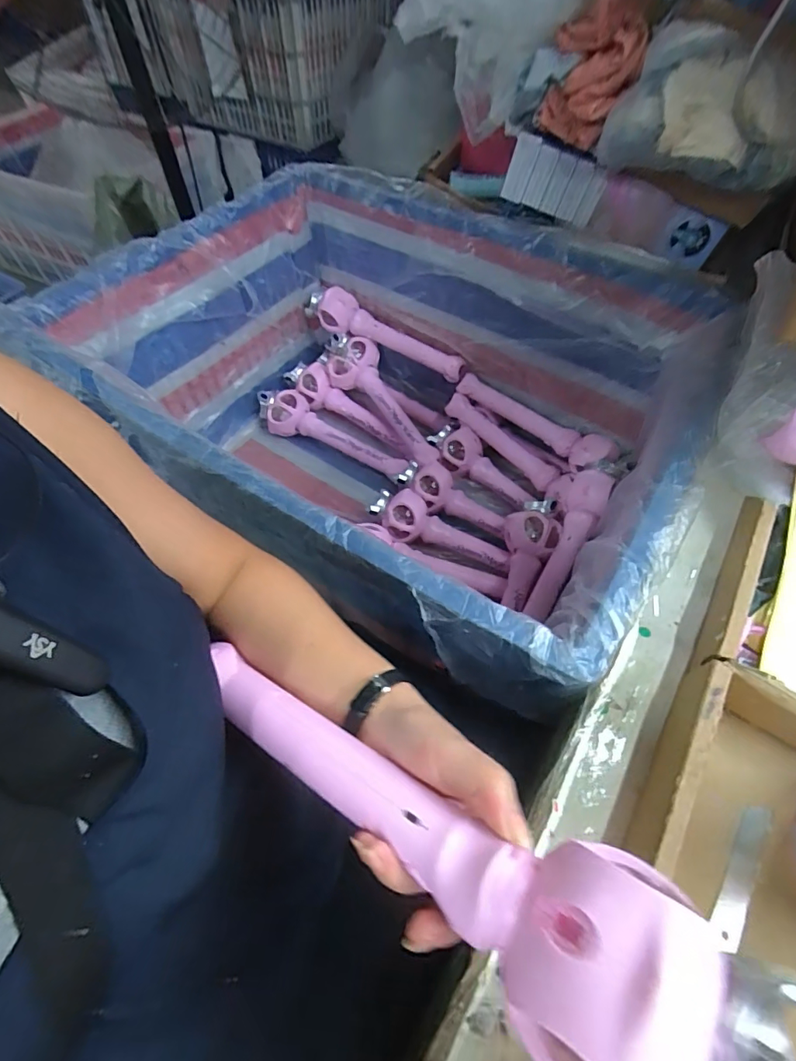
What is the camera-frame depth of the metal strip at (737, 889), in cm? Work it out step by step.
Edges: (764, 807), (725, 951)
Actual size across the line of sight ≈ 9.8 cm
Size in the image = √((764 - 725)² + (951 - 807)²) = 149 px
Focal length ≈ 480 px
Depth = focal length × actual size / size in the image = 480 × 9.8 / 149 = 31.6 cm
